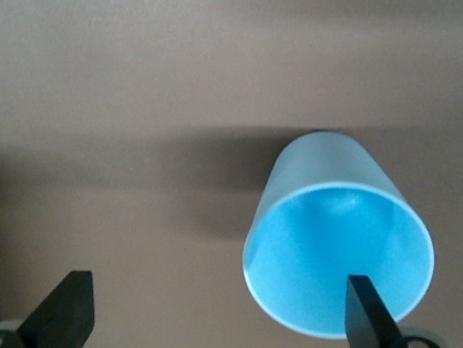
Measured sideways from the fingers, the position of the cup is 6.2 centimetres to the right.
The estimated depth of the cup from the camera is 25.6 centimetres.
